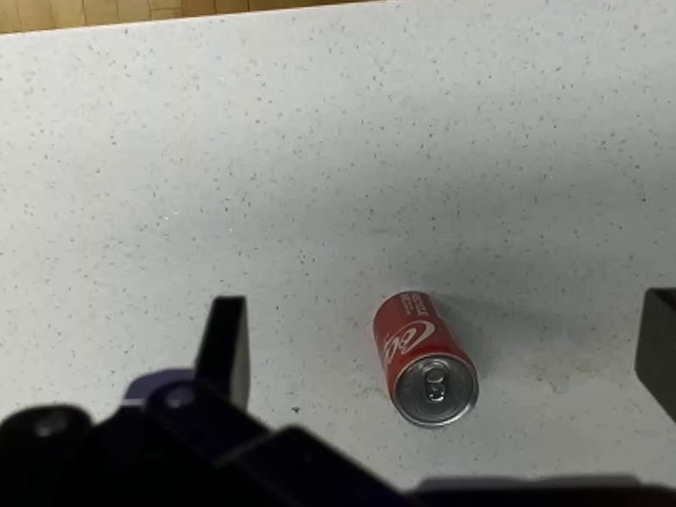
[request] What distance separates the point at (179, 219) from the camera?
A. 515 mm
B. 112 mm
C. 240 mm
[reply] A
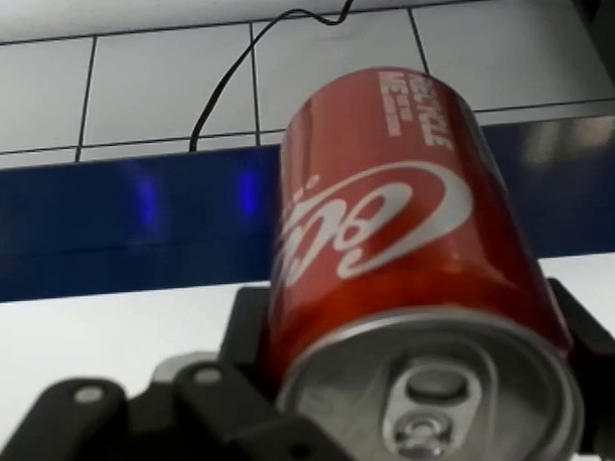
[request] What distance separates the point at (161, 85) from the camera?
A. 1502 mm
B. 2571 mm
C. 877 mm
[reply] C
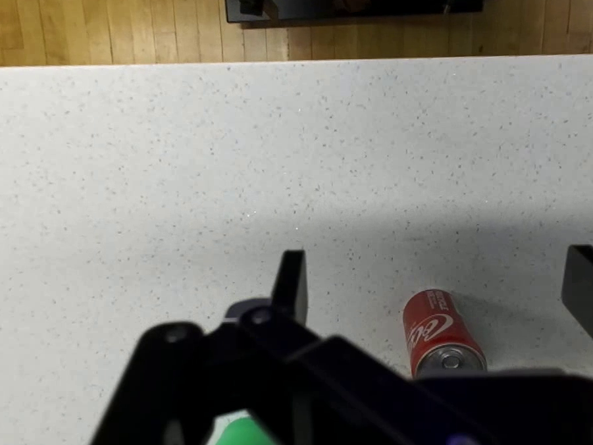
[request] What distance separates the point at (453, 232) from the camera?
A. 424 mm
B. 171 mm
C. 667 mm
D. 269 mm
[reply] A
